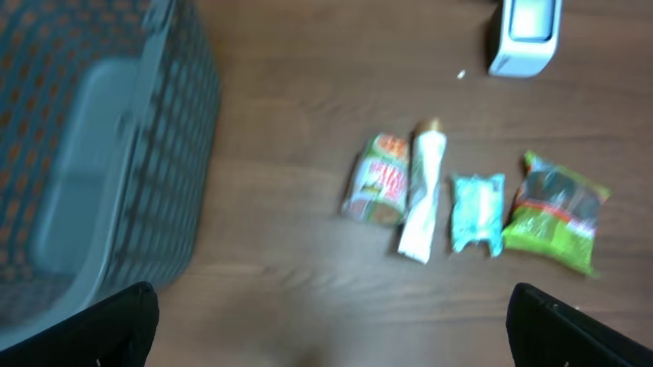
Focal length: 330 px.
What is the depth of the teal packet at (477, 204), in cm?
51.2
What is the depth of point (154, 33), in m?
0.279
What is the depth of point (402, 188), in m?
0.452
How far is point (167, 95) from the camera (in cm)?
32.4
